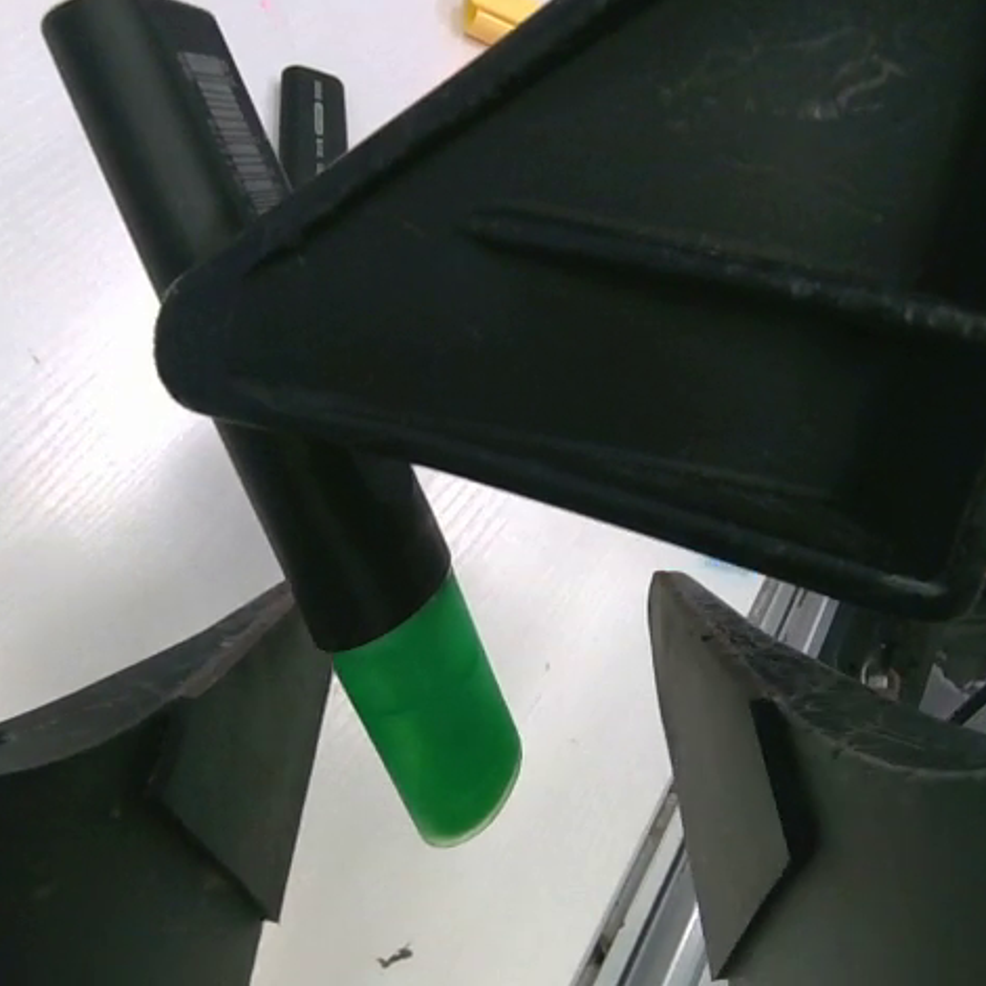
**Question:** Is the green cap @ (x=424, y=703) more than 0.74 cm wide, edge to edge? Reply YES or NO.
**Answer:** YES

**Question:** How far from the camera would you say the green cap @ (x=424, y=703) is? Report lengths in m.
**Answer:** 0.102 m

